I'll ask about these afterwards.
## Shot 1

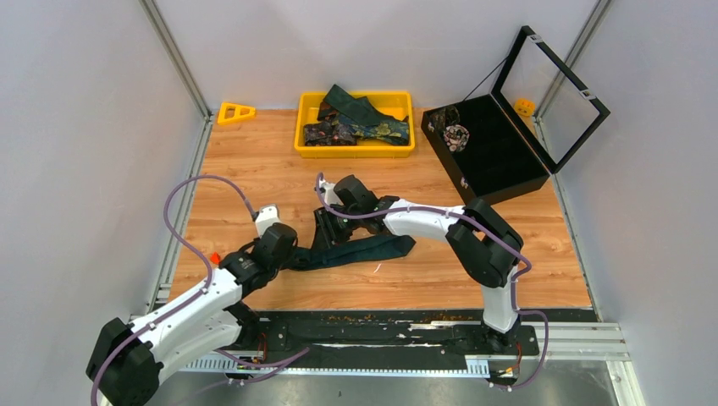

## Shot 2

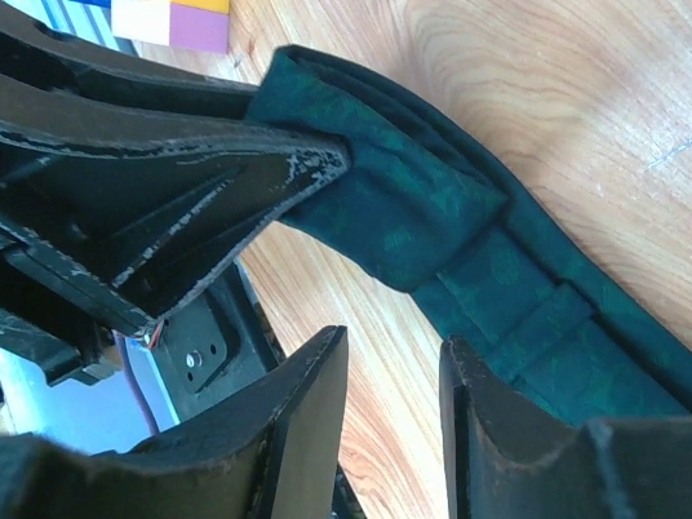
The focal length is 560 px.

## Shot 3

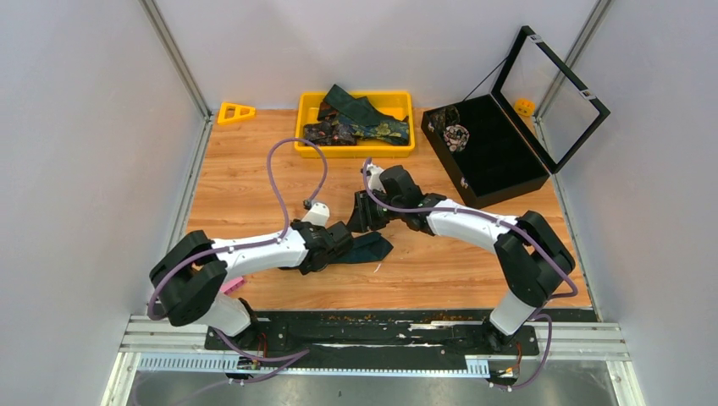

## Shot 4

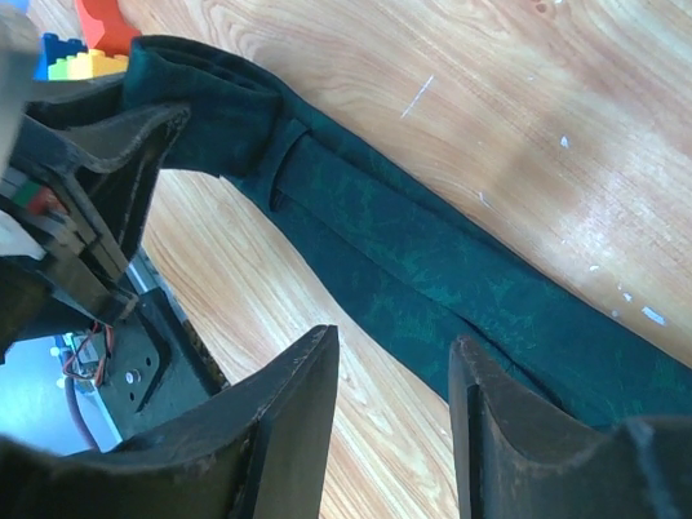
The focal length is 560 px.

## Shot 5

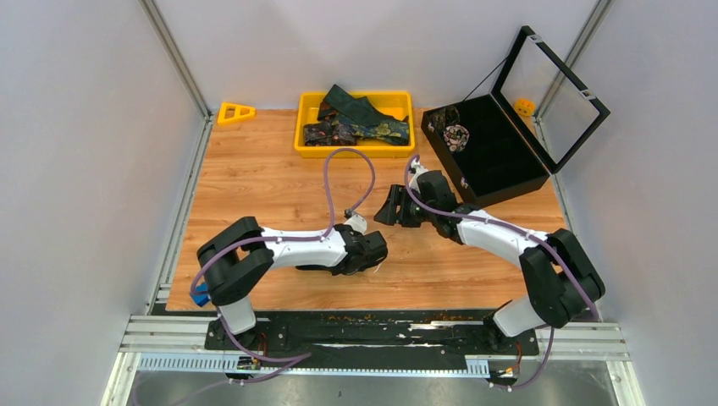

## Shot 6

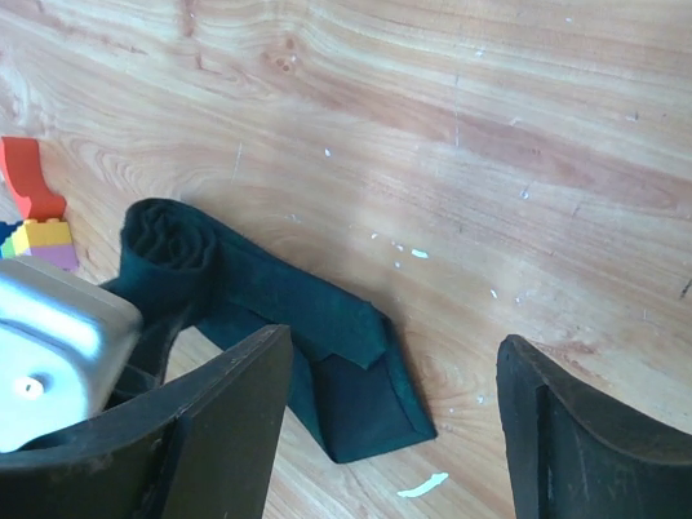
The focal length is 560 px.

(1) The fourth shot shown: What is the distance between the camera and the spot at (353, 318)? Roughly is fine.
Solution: 268 mm
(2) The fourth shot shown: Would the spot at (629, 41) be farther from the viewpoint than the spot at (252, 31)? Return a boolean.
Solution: False
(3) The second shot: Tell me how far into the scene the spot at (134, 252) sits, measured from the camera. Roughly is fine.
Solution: 159 mm
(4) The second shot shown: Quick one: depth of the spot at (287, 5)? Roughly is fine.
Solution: 259 mm
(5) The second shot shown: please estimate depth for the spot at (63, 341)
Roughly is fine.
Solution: 150 mm
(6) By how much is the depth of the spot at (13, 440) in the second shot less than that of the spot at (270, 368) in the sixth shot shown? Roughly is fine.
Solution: 97 mm
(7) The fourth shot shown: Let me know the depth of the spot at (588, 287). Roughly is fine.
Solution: 196 mm
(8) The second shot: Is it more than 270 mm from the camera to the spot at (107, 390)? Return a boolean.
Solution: True
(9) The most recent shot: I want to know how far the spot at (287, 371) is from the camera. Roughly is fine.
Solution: 152 mm
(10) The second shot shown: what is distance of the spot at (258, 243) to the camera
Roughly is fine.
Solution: 303 mm
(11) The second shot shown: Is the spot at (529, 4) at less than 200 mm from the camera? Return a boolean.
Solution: True
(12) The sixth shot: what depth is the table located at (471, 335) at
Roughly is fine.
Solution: 221 mm
